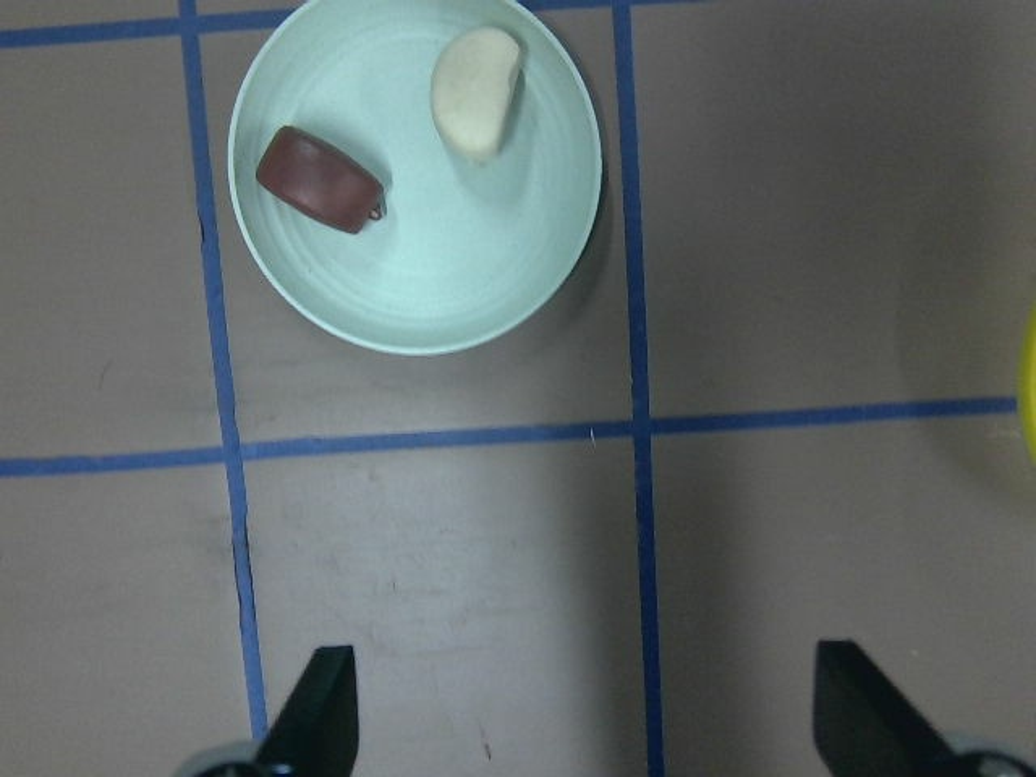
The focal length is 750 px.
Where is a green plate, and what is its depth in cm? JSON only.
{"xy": [473, 246], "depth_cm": 42.8}
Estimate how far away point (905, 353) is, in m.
0.435
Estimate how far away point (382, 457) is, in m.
0.443
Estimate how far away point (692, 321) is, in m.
0.433
